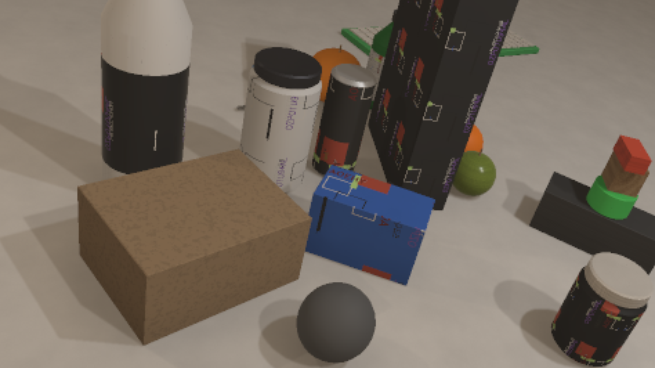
- What's the distance to the can at (343, 118) from the camera position (centimeters)?
- 71.6 cm.
- The cylinder at (610, 201) closer than the bottle at (145, 47)? Return a boolean.
- False
- How far would I have to move to get from the cylinder at (610, 201) to pixel (295, 147) in a straight line (centimeters)?
- 37.0 cm.
- does the box at (368, 224) sit further than 90 cm away from the lens
Return a boolean.
- False
- Between pixel (295, 147) and pixel (384, 103), how much farther out is the latter (centimeters)?
- 13.5 cm.
- What's the depth to pixel (169, 26) (centimeters)?
- 56.5 cm.
- What's the camera's distance to pixel (89, 141) (centimeters)?
- 74.1 cm.
- How far into the scene is pixel (76, 253), counting from the camera (centimeters)?
- 59.8 cm.
